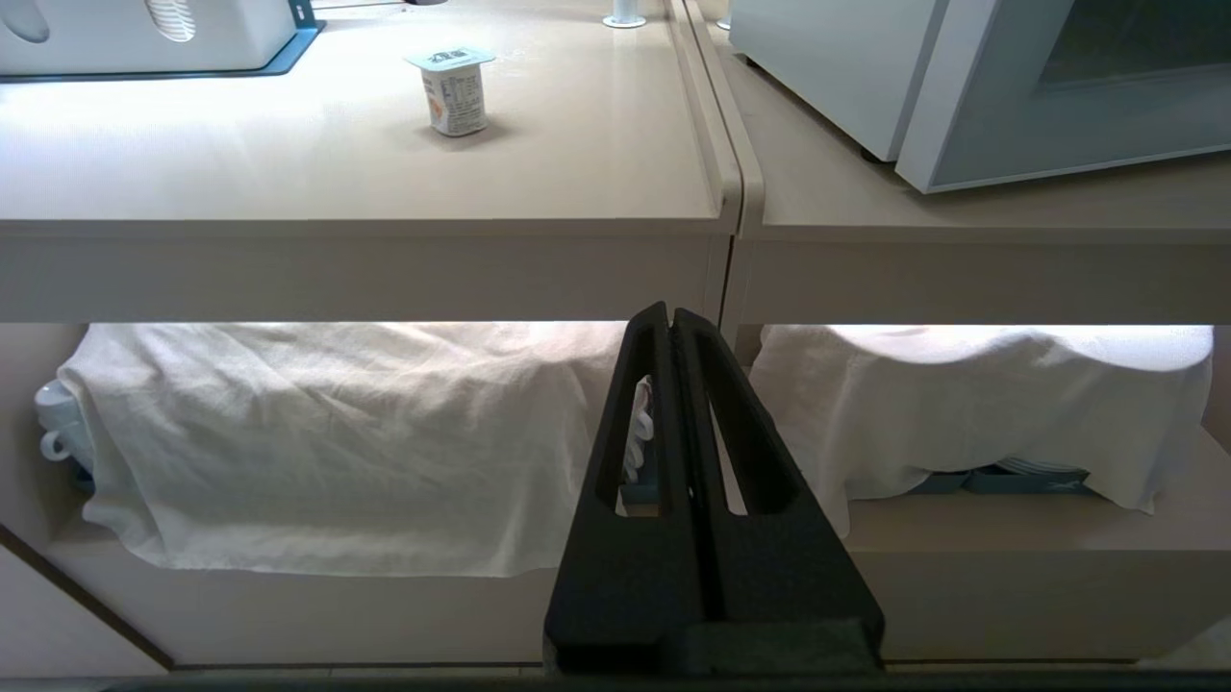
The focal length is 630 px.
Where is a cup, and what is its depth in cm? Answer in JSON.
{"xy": [453, 91], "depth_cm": 52.5}
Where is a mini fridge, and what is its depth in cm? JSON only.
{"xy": [827, 68], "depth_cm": 54.3}
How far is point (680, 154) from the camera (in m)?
0.525
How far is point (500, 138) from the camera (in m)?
0.547
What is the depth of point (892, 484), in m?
0.824
